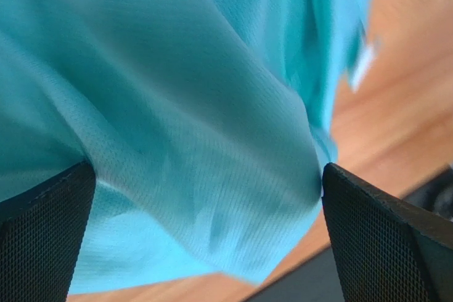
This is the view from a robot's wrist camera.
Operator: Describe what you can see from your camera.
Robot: A crumpled turquoise cloth lies on a brown, wood-like surface, with two dark, textured gripper fingers at the bottom left and right and a dark object at the lower right.
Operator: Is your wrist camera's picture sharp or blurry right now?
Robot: The picture is blurry, with soft edges on most of what is in view.
Operator: Does the cloth at pixel (85, 34) lie closer than 10cm to the tips of the claw?
Robot: Yes
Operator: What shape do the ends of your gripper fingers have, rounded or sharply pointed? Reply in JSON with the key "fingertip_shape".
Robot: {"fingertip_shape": "rounded"}
